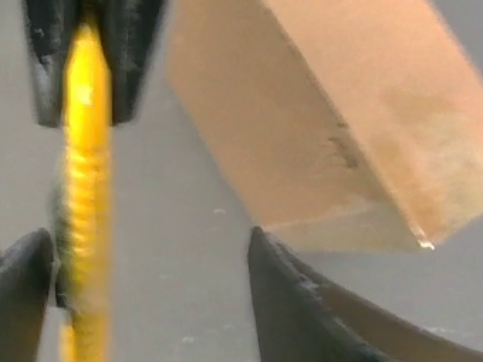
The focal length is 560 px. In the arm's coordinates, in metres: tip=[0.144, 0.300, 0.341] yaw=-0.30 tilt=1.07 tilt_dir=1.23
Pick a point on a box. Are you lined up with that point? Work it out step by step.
Box: at (357, 134)
Where the gripper would land, going straight down: (117, 270)
Error right in the picture: about 0.090 m
Error up in the picture: about 0.051 m
Picture right, in the arm's axes = (cos(yaw), sin(yaw)) = (cos(-0.30), sin(-0.30)) = (0.955, -0.296)
Picture up, in the arm's axes = (-sin(yaw), cos(yaw)) = (0.296, 0.955)
Move = error right * picture right + error up * picture up = 0.090 * (0.955, -0.296) + 0.051 * (0.296, 0.955) = (0.101, 0.022) m
New position = tip + move = (0.144, 0.300) + (0.101, 0.022) = (0.245, 0.322) m
Distance to move = sqrt(0.101^2 + 0.022^2) = 0.103 m
Lined up (within 0.02 m)? 0.103 >= 0.02, so no
